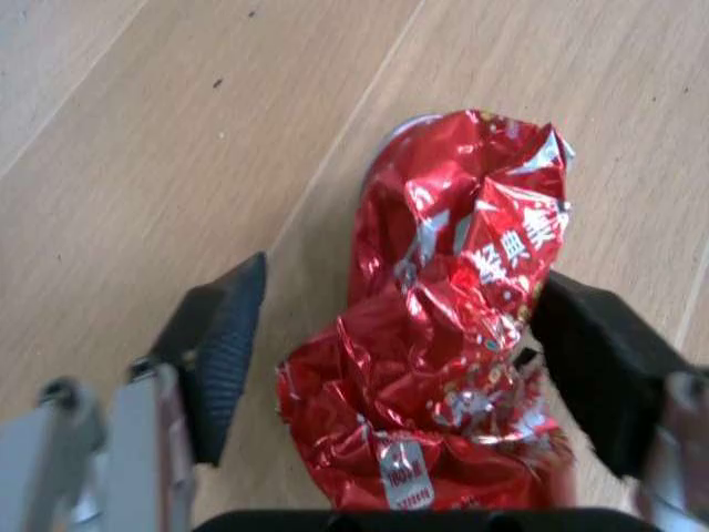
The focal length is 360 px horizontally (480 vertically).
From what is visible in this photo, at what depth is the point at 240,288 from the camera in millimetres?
107

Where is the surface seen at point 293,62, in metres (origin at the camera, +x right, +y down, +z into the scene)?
(-0.029, -0.078, 0.179)

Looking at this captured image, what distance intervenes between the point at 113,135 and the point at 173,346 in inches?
5.36

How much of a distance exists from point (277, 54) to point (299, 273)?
0.293 feet

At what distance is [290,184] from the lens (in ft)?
0.531

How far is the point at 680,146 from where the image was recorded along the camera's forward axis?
0.488 ft

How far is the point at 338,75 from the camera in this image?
0.175 meters

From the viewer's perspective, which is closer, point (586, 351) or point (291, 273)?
point (586, 351)

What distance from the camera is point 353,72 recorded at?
0.174 metres

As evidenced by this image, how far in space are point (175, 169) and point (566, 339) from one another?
0.167 metres

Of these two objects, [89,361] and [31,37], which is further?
[31,37]

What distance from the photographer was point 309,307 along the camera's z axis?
146 millimetres

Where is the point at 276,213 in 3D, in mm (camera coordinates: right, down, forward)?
(-33, -19, 159)

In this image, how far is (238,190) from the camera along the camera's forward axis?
0.164 m

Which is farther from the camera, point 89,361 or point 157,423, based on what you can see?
point 89,361

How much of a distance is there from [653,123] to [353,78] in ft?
0.432

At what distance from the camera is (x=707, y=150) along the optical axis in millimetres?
147

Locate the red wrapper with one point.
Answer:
[449, 334]
